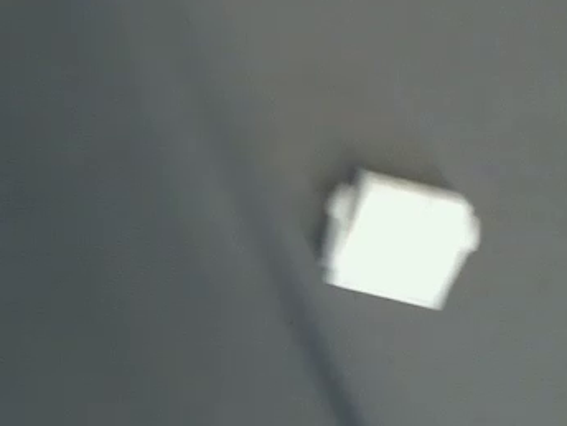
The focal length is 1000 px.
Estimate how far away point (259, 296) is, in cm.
23.4
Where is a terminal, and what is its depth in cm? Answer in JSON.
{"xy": [398, 240], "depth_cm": 21.7}
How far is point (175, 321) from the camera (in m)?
0.237
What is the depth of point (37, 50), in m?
0.217
